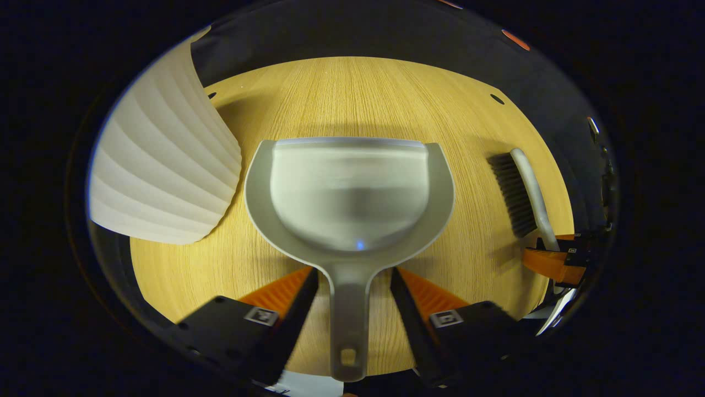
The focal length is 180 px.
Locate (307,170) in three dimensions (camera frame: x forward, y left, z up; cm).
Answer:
(14.0, 3.6, 2.9)

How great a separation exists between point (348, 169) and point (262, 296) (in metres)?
0.120

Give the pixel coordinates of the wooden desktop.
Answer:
(352, 94)

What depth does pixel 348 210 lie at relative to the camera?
136 mm

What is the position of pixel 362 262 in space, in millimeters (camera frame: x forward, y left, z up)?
(106, -7, -44)

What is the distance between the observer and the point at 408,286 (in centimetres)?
9.1

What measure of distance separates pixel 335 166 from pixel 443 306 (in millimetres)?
135

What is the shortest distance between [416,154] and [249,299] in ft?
0.560

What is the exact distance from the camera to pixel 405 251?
11.1 centimetres

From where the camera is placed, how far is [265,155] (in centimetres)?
13.3

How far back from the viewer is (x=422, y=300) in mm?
74

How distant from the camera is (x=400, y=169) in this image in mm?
142

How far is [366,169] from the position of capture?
14.2 centimetres

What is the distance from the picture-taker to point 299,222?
0.133 meters

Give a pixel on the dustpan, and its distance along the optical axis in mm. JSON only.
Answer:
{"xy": [350, 187], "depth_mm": 139}

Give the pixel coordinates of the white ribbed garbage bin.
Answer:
(165,165)

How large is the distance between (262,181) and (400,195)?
0.113m
